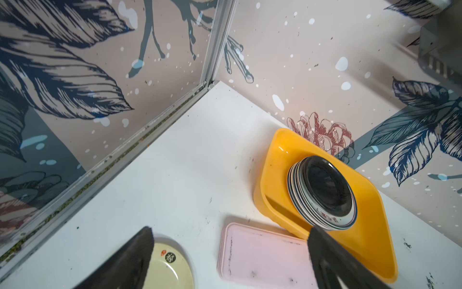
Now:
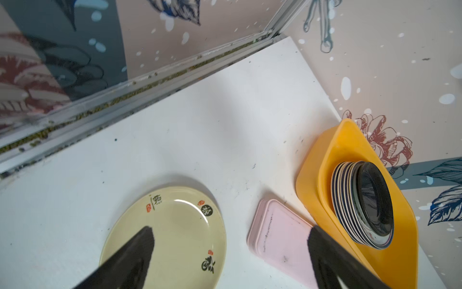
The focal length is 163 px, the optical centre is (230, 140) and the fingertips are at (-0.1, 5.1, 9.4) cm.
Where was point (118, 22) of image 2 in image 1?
[59, 141]
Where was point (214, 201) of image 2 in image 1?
[176, 246]
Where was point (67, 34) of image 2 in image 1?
[20, 166]
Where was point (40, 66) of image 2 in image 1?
[3, 197]
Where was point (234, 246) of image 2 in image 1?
[206, 280]
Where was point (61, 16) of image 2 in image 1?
[12, 159]
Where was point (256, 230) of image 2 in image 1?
[221, 257]
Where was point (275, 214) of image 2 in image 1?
[234, 236]
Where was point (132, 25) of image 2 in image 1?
[72, 138]
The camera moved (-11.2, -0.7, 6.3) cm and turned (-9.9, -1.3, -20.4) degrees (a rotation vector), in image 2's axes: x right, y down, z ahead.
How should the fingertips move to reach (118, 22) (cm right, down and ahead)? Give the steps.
Same point in image 1: (59, 141)
Lens distortion: small
With the camera's turn undone = (59, 141) rotated by (9.9, 1.3, 20.4) degrees = (74, 53)
Parallax in x = 74 - 118 = -44 px
Pixels from centre = 74 - 230 = -156 px
Depth = (focal length * move right - pixels from centre * move ahead) / parallax = (163 * (-11.2) - (-156) * 6.3) / (-44) = (-1825.6 - (-982.8)) / (-44) = -842.8 / (-44) = 19.2 cm
Right of the camera ≈ -13.3 cm
Down from the camera ≈ -13.1 cm
From the fingertips = (right, down, depth) - fingertips = (-13.3, -13.1, 19.2) - (-0.1, 5.1, 9.4) = (-13.2, -18.2, 9.8) cm
Between the fingers? no
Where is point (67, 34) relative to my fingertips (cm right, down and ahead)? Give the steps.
Same point in image 1: (20, 166)
Lens distortion: small
With the camera's turn undone = (20, 166) rotated by (9.9, 1.3, 20.4) degrees = (33, 64)
Parallax in x = 33 - 67 = -34 px
Pixels from centre = 33 - 230 = -197 px
Depth = (focal length * move right - pixels from centre * move ahead) / parallax = (163 * (-11.2) - (-197) * 6.3) / (-34) = (-1825.6 - (-1241.1)) / (-34) = -584.5 / (-34) = 17.2 cm
Right of the camera ≈ -17.3 cm
Down from the camera ≈ -10.6 cm
From the fingertips = (right, down, depth) - fingertips = (-17.3, -10.6, 17.2) - (-0.1, 5.1, 9.4) = (-17.2, -15.7, 7.8) cm
Between the fingers? no
